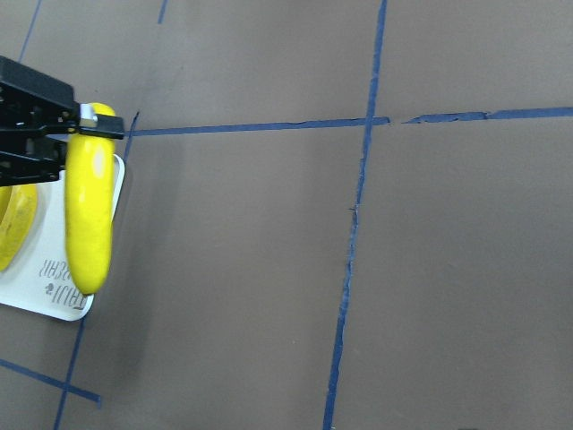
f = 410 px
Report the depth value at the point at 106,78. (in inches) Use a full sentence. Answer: From the lens, the point at 106,78 is about 29.5 in away.
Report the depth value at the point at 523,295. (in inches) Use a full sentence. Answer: From the lens, the point at 523,295 is about 15.3 in away.
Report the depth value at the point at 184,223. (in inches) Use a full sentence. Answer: From the lens, the point at 184,223 is about 23.1 in away.
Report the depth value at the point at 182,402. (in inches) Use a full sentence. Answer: From the lens, the point at 182,402 is about 20.3 in away.
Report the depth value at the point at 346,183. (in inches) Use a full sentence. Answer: From the lens, the point at 346,183 is about 19.4 in away.
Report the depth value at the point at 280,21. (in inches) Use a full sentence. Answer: From the lens, the point at 280,21 is about 23.7 in away.
